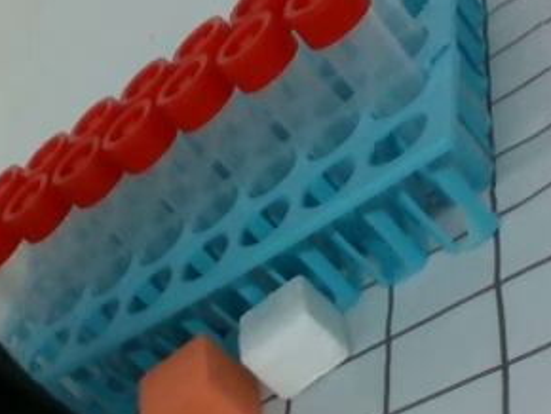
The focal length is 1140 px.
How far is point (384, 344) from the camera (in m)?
0.417
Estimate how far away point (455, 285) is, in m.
0.410
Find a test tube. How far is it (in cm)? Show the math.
Pixel: (215, 116)
Endpoints: (172, 71), (276, 182)
Size in the image = sqrt((276 - 172)^2 + (182 - 71)^2) = 152 px
Real size ≈ 5.9 cm
Distance = focal length * real size / size in the image = 1140 * 5.9 / 152 = 44.2 cm
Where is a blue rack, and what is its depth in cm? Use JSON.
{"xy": [360, 215], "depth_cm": 41.5}
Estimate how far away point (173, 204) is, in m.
0.465
